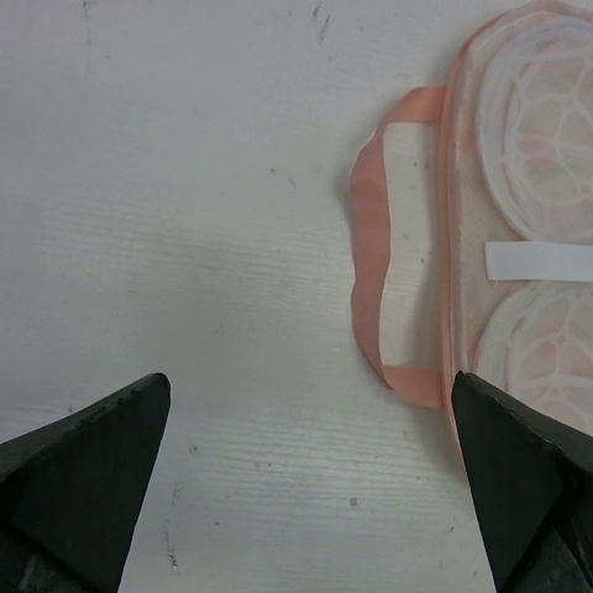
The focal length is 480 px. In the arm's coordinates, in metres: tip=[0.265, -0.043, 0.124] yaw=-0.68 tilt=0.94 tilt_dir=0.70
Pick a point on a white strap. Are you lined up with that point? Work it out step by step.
White strap: at (513, 260)
Going straight down, the gripper lands at: (271, 361)
Offset right in the picture ≈ 0.144 m
Offset up in the picture ≈ 0.059 m
Picture right, in the arm's axes = (cos(yaw), sin(yaw)) = (cos(-0.68), sin(-0.68)) = (0.778, -0.629)
Picture up, in the arm's axes = (-sin(yaw), cos(yaw)) = (0.629, 0.778)
Move = offset right × picture right + offset up × picture up = 0.144 × (0.778, -0.629) + 0.059 × (0.629, 0.778) = (0.149, -0.045) m
Target = tip + move = (0.265, -0.043) + (0.149, -0.045) = (0.414, -0.088) m
Distance to move = √(0.149² + (-0.045)²) = 0.156 m
Lined up (within 0.02 m)? 0.156 ≥ 0.02, so no
